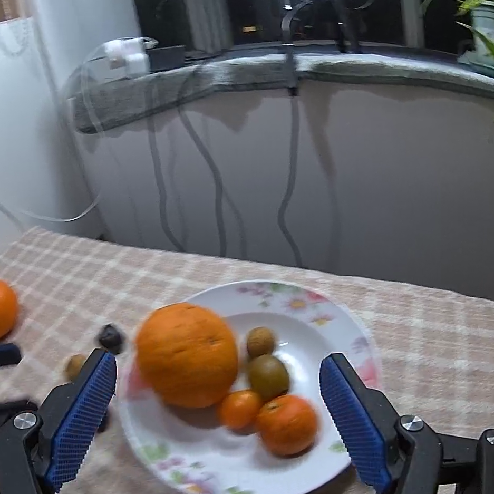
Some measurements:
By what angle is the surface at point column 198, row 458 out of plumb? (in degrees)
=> 50
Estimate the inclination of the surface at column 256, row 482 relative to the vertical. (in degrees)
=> 53
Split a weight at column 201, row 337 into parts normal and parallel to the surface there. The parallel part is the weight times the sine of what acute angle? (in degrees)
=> 41
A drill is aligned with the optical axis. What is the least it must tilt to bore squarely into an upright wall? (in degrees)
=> 36
